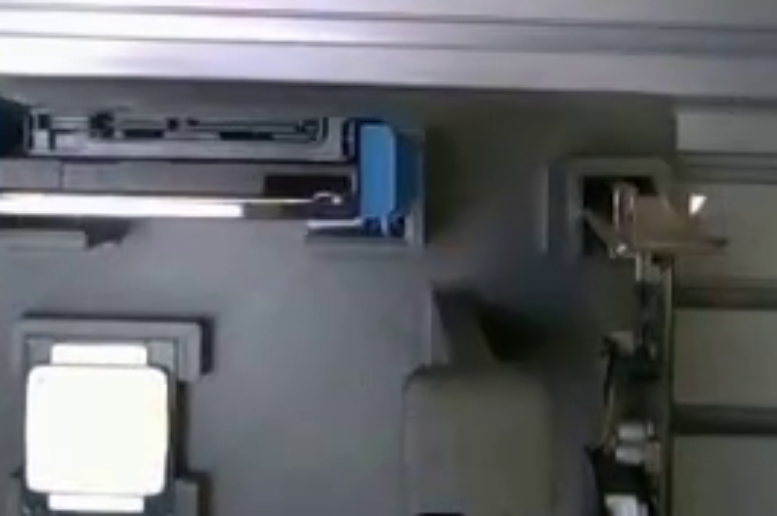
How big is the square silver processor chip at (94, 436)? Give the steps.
Physical span ≈ 4.4 cm
Edge pixels: (24, 436), (171, 436)
Apparent span = 171 - 24 = 147 px
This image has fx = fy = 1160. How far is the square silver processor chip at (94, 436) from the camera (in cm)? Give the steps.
Depth = focal length · physical span / apparent span = 1160 · 4.4 / 147 = 34.7 cm
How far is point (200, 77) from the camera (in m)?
0.368
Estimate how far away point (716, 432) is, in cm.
36.0
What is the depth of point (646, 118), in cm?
36.0
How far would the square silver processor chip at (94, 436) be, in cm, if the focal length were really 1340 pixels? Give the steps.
Depth = focal length · physical span / apparent span = 1340 · 4.4 / 147 = 40.1 cm
